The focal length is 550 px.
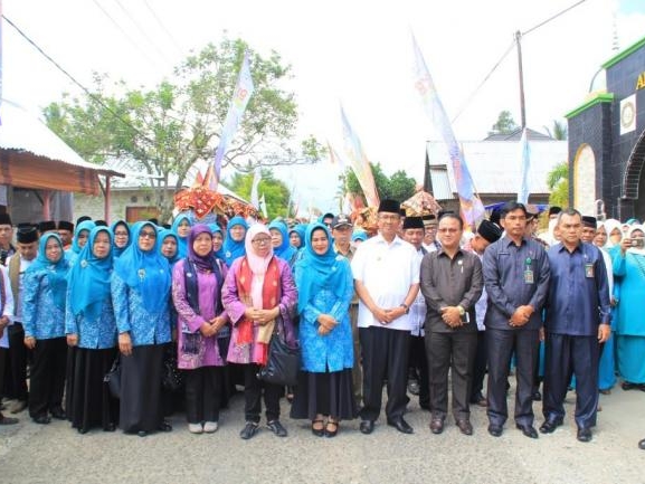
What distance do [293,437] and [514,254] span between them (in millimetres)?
2297

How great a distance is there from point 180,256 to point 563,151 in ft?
82.8

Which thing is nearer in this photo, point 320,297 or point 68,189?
point 320,297

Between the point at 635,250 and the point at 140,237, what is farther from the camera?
the point at 635,250

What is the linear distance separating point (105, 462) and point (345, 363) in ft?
6.20

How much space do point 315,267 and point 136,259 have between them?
1441 mm

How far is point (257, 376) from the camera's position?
4.39 metres

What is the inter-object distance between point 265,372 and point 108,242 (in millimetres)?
1722

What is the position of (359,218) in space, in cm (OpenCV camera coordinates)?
(54, -34, 807)

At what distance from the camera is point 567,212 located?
4.47 metres

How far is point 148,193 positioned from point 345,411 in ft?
76.5

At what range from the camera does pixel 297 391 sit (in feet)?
14.8

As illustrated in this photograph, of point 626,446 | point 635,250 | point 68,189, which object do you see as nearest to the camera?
point 626,446

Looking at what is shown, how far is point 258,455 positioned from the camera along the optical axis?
4031 millimetres

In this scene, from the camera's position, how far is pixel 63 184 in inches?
422

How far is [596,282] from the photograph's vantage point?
14.6ft

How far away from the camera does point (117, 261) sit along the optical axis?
4.49 metres

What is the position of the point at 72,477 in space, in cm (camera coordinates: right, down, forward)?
(-167, 157, 368)

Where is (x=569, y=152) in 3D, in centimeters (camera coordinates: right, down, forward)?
(566, -205, 1269)

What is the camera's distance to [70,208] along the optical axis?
43.0 feet

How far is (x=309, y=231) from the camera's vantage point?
4426 millimetres

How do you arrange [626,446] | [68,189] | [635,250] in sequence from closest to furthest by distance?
[626,446] < [635,250] < [68,189]
